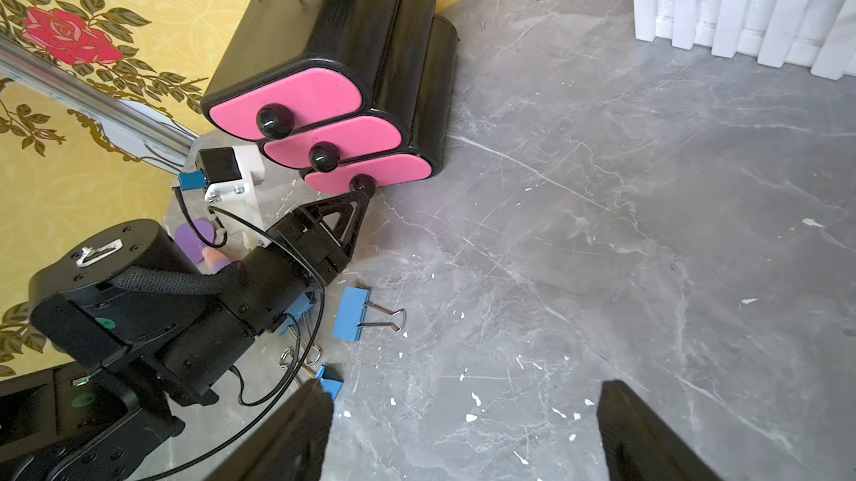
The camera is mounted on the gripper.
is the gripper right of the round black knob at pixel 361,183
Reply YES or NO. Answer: YES.
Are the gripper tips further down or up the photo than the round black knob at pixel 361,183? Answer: Down.
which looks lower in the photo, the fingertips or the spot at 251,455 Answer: The spot at 251,455.
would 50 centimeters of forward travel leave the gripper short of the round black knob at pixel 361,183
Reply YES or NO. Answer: NO.
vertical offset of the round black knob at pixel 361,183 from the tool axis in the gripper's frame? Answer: Down by 7.2 centimeters.
